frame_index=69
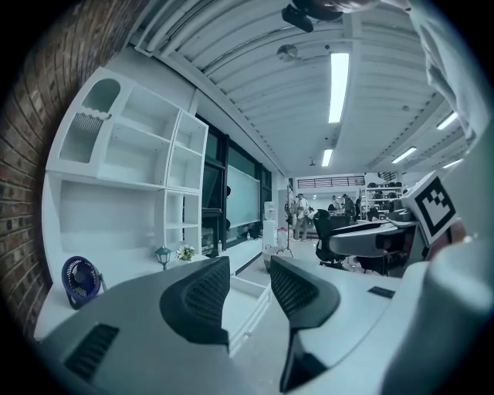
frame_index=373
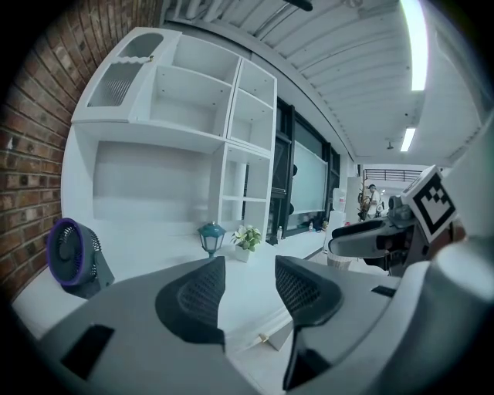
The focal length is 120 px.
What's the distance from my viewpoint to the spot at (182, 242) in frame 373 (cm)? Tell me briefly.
The camera is 53cm from the spot at (182, 242) in frame 373.
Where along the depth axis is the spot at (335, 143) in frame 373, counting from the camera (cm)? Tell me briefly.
Close to 252cm.
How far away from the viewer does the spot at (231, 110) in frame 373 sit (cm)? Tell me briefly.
48cm or so.
